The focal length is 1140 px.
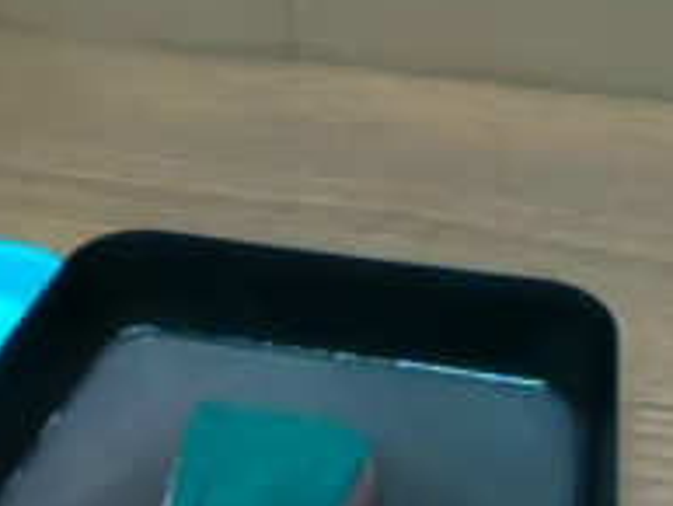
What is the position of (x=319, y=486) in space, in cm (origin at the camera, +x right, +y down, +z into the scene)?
(-0.4, 6.3, 32.2)

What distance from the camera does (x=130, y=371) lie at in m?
0.40

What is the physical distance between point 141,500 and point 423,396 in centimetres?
10.0

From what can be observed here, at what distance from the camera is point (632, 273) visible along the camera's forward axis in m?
0.46

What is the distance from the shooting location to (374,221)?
0.50 m

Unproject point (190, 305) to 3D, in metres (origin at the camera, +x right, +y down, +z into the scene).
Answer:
(-0.052, 0.018, 0.417)

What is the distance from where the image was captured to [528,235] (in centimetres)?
49.0

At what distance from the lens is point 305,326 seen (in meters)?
0.41

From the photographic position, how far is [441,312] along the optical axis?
1.299 ft

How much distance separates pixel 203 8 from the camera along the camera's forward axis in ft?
2.13

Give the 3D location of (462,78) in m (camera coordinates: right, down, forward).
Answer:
(0.071, -0.099, 0.634)

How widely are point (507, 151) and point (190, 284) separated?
0.684 ft

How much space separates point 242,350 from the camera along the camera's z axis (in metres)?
0.42

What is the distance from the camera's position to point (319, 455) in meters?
0.33

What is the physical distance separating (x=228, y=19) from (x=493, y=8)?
0.15m
